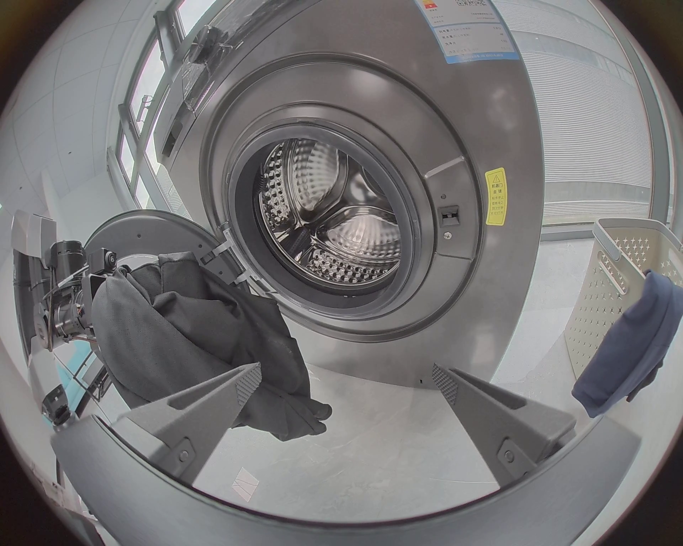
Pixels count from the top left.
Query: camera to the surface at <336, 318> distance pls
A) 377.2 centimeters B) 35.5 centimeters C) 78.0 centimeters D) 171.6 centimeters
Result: B)
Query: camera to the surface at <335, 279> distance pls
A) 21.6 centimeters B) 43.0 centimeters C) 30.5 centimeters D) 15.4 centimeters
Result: B)
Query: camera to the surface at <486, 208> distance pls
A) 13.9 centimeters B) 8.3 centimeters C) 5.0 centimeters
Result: A)
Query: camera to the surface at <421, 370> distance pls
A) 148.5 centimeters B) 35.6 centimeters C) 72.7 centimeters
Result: B)
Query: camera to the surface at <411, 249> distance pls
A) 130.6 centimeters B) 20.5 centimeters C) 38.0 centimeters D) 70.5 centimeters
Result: B)
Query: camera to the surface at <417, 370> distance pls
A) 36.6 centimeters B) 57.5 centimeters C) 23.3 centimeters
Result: A)
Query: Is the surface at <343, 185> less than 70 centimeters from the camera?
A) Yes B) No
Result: A)
